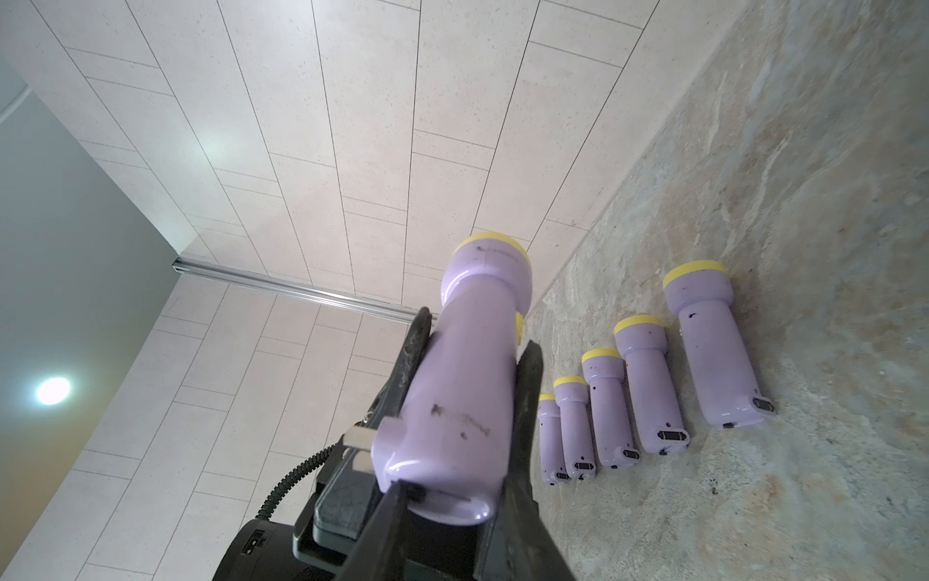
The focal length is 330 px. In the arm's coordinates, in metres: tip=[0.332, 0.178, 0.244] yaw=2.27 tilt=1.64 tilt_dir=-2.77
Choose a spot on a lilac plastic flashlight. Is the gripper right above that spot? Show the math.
Lilac plastic flashlight: at (698, 287)
Going straight down, the gripper lands at: (459, 496)
Offset right in the picture ≈ 0.088 m
Offset up in the picture ≈ 0.189 m
Picture right, in the arm's axes = (cos(yaw), sin(yaw)) = (cos(2.27), sin(2.27)) = (-0.644, 0.765)
Picture up, in the arm's axes = (-sin(yaw), cos(yaw)) = (-0.765, -0.644)
Move = offset right × picture right + offset up × picture up = 0.088 × (-0.644, 0.765) + 0.189 × (-0.765, -0.644) = (-0.201, -0.054) m
New position = tip + move = (0.332, 0.178) + (-0.201, -0.054) = (0.131, 0.124) m
Distance to move = √((-0.201)² + (-0.054)²) = 0.208 m
Lined up (within 0.02 m)? 0.208 ≥ 0.02, so no
